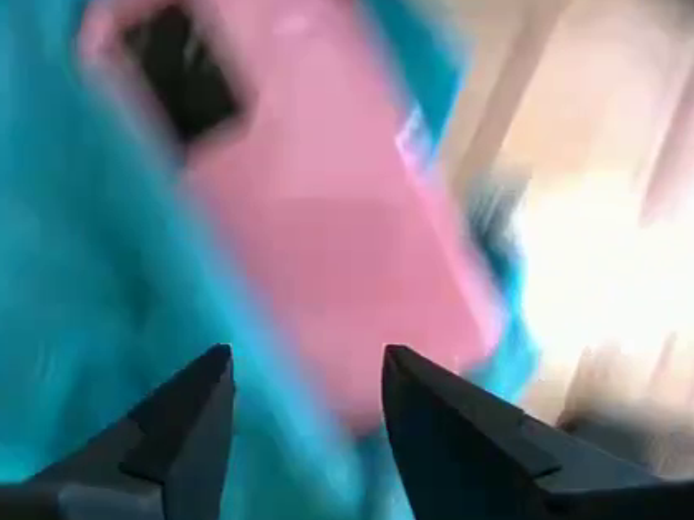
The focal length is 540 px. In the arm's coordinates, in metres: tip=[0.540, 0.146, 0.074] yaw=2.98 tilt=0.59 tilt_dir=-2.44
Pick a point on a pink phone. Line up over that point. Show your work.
Pink phone: pixel (245, 65)
Where the gripper would land: (216, 357)
Error right in the image: about 0.005 m
Error up in the image: about 0.093 m
Image right, in the arm's axes = (cos(yaw), sin(yaw)) = (cos(2.98), sin(2.98)) = (-0.987, 0.161)
Image up, in the arm's axes = (-sin(yaw), cos(yaw)) = (-0.161, -0.987)
Move = error right * image right + error up * image up = 0.005 * (-0.987, 0.161) + 0.093 * (-0.161, -0.987) = (-0.020, -0.091) m
New position = tip + move = (0.540, 0.146) + (-0.020, -0.091) = (0.520, 0.055) m
Distance to move = sqrt((-0.020)^2 + (-0.091)^2) = 0.093 m
Lined up before the move (within 0.02 m)? 0.093 >= 0.02, so no
